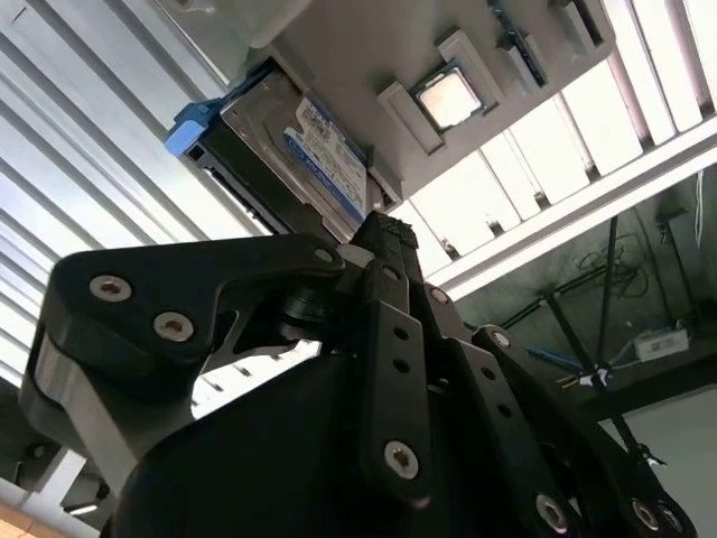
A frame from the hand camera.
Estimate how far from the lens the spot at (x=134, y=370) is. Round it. The spot at (x=134, y=370) sits about 7 cm away.
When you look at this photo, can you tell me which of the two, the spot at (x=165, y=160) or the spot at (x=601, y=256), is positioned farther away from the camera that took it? Farther: the spot at (x=601, y=256)
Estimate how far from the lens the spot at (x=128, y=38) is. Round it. The depth is 29 cm.
